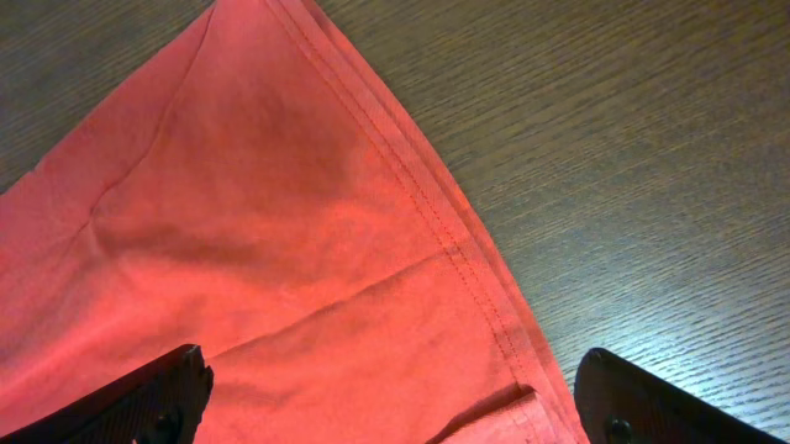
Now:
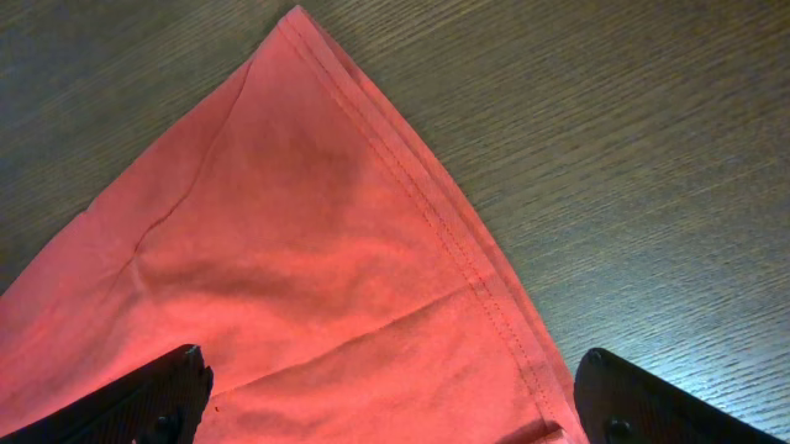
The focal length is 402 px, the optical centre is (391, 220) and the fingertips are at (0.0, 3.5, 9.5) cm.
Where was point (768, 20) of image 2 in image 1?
out of view
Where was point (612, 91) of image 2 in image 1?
[585, 47]
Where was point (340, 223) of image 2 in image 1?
[310, 186]
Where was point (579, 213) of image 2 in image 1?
[551, 174]
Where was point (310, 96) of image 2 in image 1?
[276, 49]
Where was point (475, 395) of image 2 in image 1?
[450, 360]
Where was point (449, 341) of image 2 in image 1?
[424, 306]
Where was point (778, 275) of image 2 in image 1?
[744, 232]
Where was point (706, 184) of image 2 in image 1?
[677, 142]
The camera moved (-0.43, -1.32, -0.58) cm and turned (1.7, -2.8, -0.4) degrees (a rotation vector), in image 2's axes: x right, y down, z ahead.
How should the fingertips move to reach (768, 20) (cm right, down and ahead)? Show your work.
Match in image 1: out of view, so can't triangulate
Depth ≈ 18.2 cm
Right of the camera ≈ 17.2 cm
Down from the camera ≈ -9.2 cm
From the fingertips = (right, down, depth) - fingertips = (17.2, -9.2, 18.2) - (0.0, 3.5, 9.5) = (17.2, -12.7, 8.7) cm
Between the fingers? no
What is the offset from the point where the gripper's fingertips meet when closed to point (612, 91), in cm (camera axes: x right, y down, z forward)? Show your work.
Match in image 1: (585, 47)
Lens distortion: small
Without the rotation = (585, 47) rotated by (-1.7, 2.8, 0.4) degrees = (608, 58)
Parallax in y = 58 - 91 = -33 px
Pixels from centre = 58 - 220 = -162 px
Depth = (focal length · move down - pixels from centre · move ahead) / parallax = (402 · (-1.32) - (-162) · (-0.58)) / (-33) = (-530.64 - 93.96) / (-33) = -624.6 / (-33) = 18.9 cm
Right of the camera = (x - centre x) · depth / focal length = (612 - 391) · 18.9 / 402 = 10.4 cm
Down from the camera = (y - centre y) · depth / focal length = (91 - 220) · 18.9 / 402 = -6.1 cm
From the fingertips = (right, down, depth) - fingertips = (10.4, -6.1, 18.9) - (0.0, 3.5, 9.5) = (10.4, -9.6, 9.4) cm
Between the fingers? no
